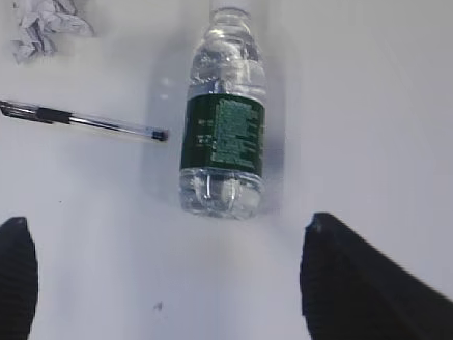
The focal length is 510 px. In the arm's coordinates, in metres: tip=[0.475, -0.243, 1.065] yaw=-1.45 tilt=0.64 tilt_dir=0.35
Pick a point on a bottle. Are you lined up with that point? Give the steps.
Bottle: pixel (222, 185)
Going straight down, the gripper lands at: (221, 224)
Gap right in the image ~ 0.004 m
Gap up in the image ~ 0.027 m
Image right, in the arm's axes = (cos(yaw), sin(yaw)) = (cos(-1.45), sin(-1.45)) = (0.121, -0.993)
Image up, in the arm's axes = (-sin(yaw), cos(yaw)) = (0.993, 0.121)
Move = gap right * image right + gap up * image up = 0.004 * (0.121, -0.993) + 0.027 * (0.993, 0.121) = (0.027, -0.001) m
Goal = tip + move = (0.475, -0.243) + (0.027, -0.001) = (0.502, -0.244) m
Length of the move = sqrt(0.027**2 + (-0.001)**2) = 0.027 m
Lined up (within 0.02 m)? 0.027 >= 0.02, so no
